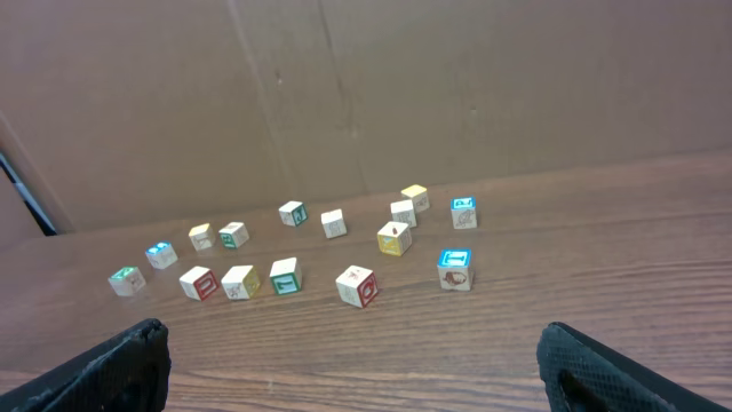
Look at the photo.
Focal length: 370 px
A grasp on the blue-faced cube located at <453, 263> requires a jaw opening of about 34 mm.
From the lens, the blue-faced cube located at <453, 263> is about 374 mm away.
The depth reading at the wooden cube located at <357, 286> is 381 mm.
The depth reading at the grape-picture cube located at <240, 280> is 444 mm.
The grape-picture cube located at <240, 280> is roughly 46 mm across.
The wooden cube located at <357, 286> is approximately 45 mm in width.
